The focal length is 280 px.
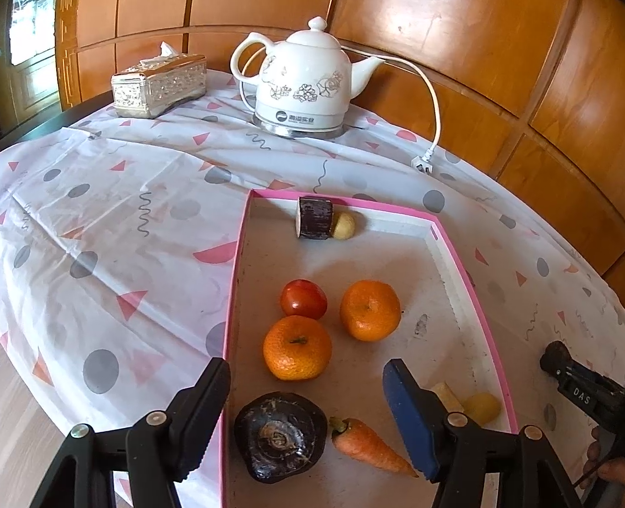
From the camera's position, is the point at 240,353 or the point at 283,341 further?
the point at 240,353

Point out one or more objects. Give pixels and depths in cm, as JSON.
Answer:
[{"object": "carrot", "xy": [369, 445], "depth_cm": 12.2}, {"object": "tray", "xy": [235, 289], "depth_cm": 17.0}, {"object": "red tomato", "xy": [303, 297], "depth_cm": 17.6}, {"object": "purple cane stub", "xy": [315, 217], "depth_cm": 22.3}, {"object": "kettle", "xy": [303, 83], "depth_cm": 34.2}]

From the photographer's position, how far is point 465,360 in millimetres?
192

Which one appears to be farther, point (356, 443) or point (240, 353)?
point (240, 353)

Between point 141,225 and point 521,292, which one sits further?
point 521,292

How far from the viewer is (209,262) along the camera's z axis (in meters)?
0.211

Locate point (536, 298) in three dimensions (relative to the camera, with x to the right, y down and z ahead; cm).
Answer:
(30.5, 4.9, 28.8)

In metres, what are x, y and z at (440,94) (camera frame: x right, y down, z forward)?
(0.225, -0.288, 0.402)

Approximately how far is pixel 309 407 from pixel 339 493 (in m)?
0.061

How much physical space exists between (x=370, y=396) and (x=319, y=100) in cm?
37.3

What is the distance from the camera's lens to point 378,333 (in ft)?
0.554

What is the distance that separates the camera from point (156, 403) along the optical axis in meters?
0.131

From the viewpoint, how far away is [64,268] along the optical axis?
17.4 cm

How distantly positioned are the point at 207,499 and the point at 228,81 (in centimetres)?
70.3

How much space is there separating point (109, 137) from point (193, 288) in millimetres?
362

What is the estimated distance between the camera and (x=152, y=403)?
130mm

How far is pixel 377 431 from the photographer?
0.144m

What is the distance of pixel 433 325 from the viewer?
8.24 inches
